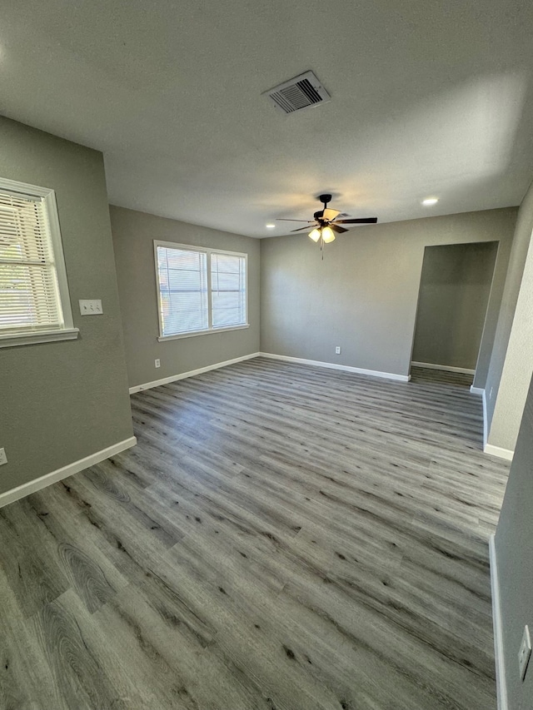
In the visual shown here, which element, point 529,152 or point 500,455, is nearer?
point 529,152

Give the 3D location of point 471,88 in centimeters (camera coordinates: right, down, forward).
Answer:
(112, -145, 151)

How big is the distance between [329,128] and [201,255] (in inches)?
130

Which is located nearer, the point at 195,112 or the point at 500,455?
the point at 195,112

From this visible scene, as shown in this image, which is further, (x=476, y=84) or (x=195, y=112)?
(x=195, y=112)

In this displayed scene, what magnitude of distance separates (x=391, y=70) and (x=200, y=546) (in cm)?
282

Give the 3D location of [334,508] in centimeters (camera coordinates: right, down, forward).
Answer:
(49, 111, 200)

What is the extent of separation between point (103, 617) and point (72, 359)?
173 centimetres

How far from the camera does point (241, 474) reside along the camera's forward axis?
2.35m

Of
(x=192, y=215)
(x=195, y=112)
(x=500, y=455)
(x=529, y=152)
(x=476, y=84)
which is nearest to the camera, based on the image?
(x=476, y=84)

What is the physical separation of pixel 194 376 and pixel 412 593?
4.20 metres

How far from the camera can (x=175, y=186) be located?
9.76 feet

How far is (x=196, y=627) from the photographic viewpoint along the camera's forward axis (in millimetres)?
1283

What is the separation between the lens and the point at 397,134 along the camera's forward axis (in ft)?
6.39

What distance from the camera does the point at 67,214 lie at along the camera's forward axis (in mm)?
2088

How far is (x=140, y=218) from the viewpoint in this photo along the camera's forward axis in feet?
12.8

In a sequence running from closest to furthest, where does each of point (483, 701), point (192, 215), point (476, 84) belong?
point (483, 701)
point (476, 84)
point (192, 215)

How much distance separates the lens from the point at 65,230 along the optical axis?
209 cm

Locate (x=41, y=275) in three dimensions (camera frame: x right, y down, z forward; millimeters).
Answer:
(-1664, -584, 2043)

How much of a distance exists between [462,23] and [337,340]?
4431 millimetres

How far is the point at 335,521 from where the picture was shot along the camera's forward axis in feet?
6.18

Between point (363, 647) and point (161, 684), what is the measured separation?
85 centimetres

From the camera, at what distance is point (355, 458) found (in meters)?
2.60
